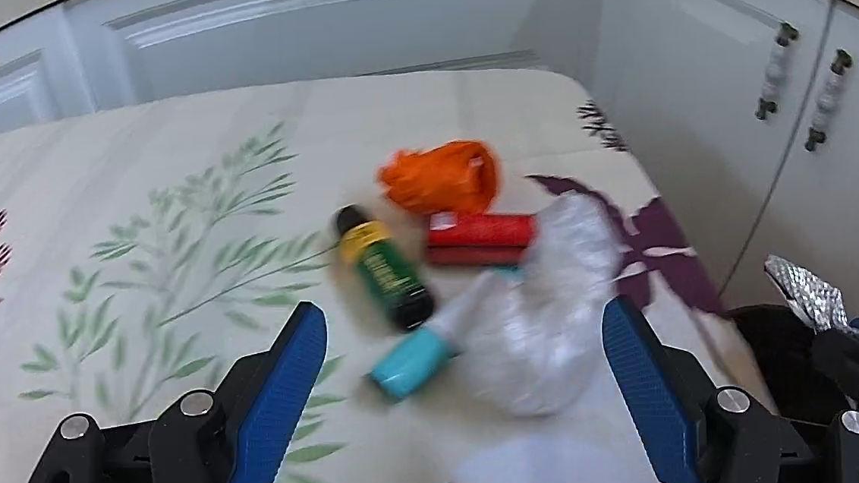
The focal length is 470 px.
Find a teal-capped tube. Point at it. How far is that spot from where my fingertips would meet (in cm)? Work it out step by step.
Where the fingertips would meet: pixel (462, 310), depth ≈ 13.1 cm
Teal-capped tube: pixel (416, 364), depth ≈ 16.3 cm
Forward = object depth - fingertip depth = 16.3 - 13.1 = 3.2 cm
Right of the fingertips ≈ -1.7 cm
Down from the fingertips ≈ 3.0 cm
Straight-line distance = √(forward² + right² + down²) = √(3.2² + (-1.7)² + 3.0²) = 4.7 cm
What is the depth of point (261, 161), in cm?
29.3
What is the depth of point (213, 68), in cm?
55.3
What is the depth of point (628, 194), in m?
0.263
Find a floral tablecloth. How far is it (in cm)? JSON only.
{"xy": [116, 288], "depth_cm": 19.7}
